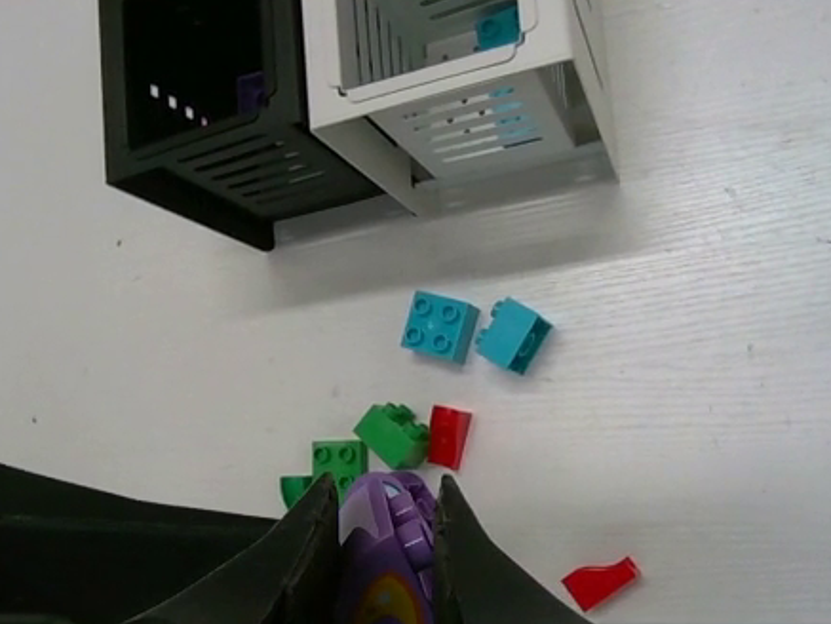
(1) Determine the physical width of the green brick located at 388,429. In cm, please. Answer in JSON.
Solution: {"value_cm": 2.7}
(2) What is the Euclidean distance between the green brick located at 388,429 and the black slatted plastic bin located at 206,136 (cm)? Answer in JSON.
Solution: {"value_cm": 16.4}
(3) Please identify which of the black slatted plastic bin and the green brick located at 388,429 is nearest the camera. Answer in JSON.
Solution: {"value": "black slatted plastic bin"}
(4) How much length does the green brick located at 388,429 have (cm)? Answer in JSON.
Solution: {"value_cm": 4.0}
